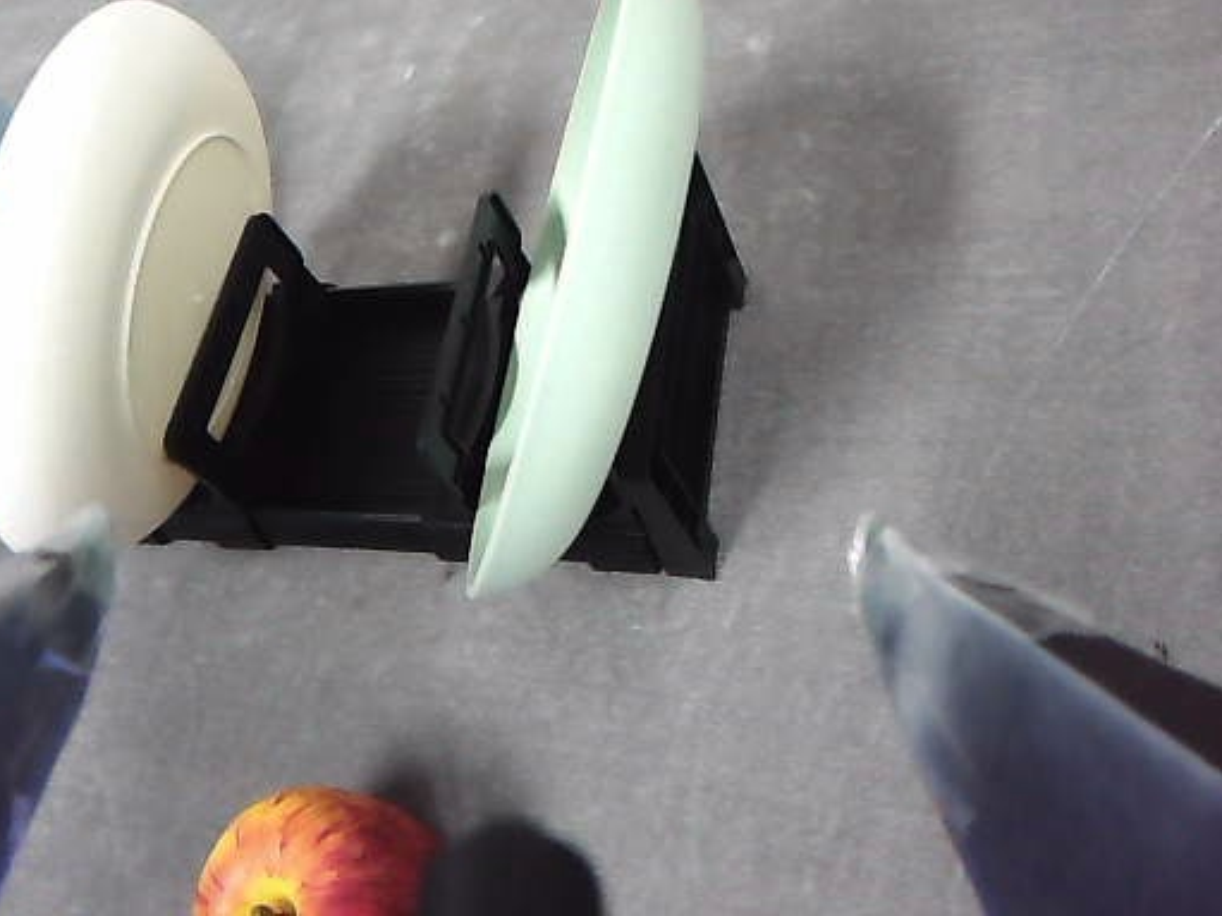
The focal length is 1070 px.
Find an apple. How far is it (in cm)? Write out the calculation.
Position in the image: (316, 850)
Opposite edges: (214, 851), (434, 851)
Size in the image = 434 - 214 = 220 px
True size ≈ 6.1 cm
Depth = focal length · true size / size in the image = 1070 · 6.1 / 220 = 29.7 cm
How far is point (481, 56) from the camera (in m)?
0.54
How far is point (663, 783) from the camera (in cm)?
32.6
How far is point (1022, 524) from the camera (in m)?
0.32
